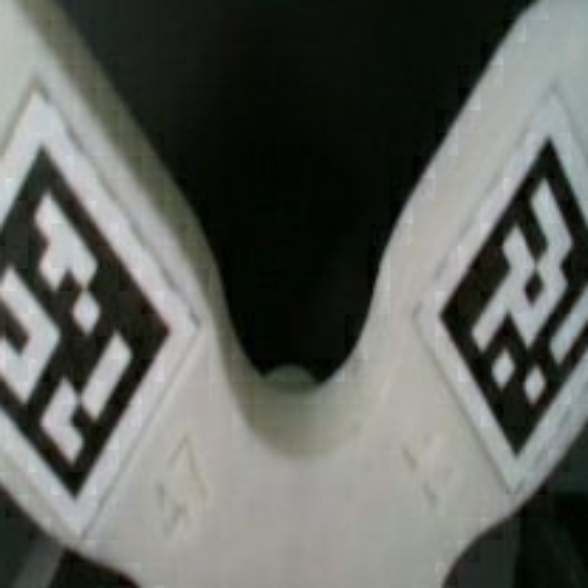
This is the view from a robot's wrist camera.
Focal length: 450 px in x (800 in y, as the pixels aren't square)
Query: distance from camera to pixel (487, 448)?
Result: 7 centimeters
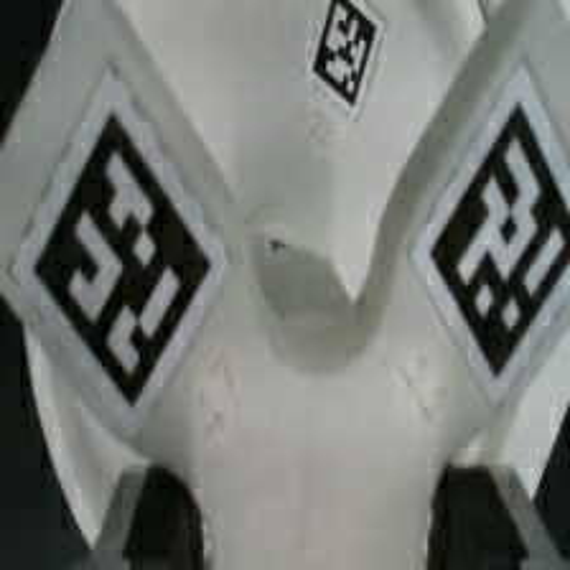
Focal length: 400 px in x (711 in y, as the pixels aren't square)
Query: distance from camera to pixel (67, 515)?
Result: 19 centimeters
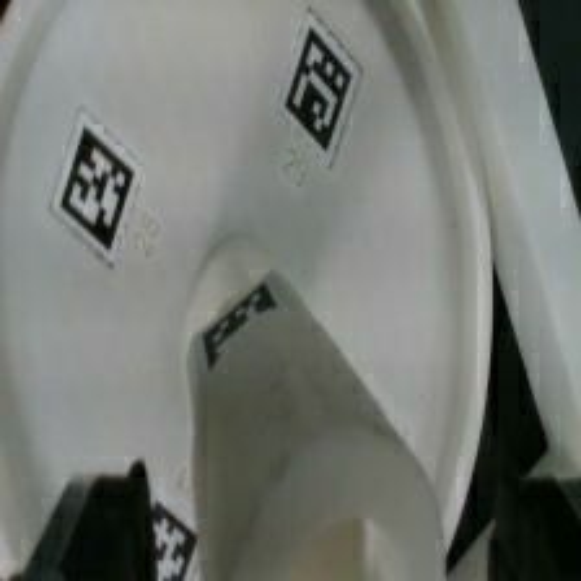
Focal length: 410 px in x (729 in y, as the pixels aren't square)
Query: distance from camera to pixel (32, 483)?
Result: 16 centimeters
